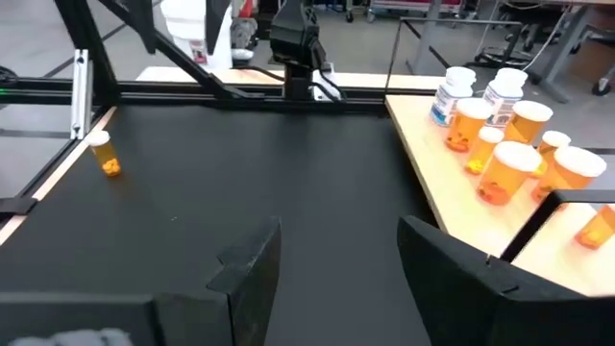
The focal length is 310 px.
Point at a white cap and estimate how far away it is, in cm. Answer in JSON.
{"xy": [515, 154], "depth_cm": 34.6}
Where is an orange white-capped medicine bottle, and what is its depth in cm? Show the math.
Pixel: (490, 135)
Edge pixels: (471, 173), (494, 128)
Span in pixels = √((494 − 471)² + (173 − 128)²) = 51 px
True span ≈ 6.4 cm
Depth = focal length × true span ÷ span in pixels = 310 × 6.4 ÷ 51 = 38.9 cm
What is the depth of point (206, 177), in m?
0.45
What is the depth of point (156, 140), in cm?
50.7
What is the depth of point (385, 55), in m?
3.10
